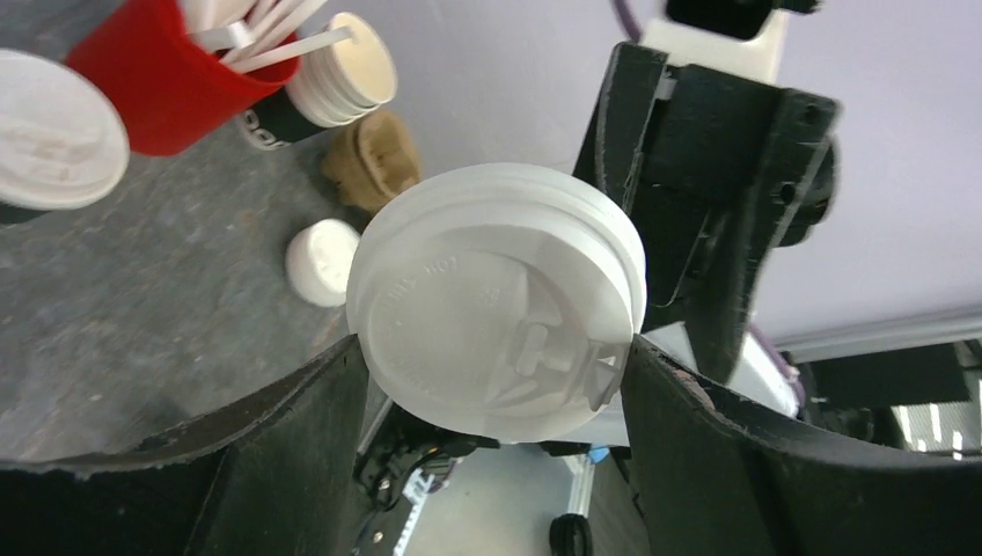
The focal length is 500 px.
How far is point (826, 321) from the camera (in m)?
0.739
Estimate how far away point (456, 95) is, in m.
0.693
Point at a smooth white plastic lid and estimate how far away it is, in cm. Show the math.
Position in the image: (492, 300)
Endpoints: (353, 269), (635, 327)
Apparent size = sqrt((635 - 353)^2 + (327 - 269)^2) = 288 px
Physical size: about 7.6 cm
Depth = focal length * physical size / apparent size = 500 * 7.6 / 288 = 13.2 cm
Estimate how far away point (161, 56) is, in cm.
35.1
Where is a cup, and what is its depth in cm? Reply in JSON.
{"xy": [175, 92], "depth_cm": 37.1}
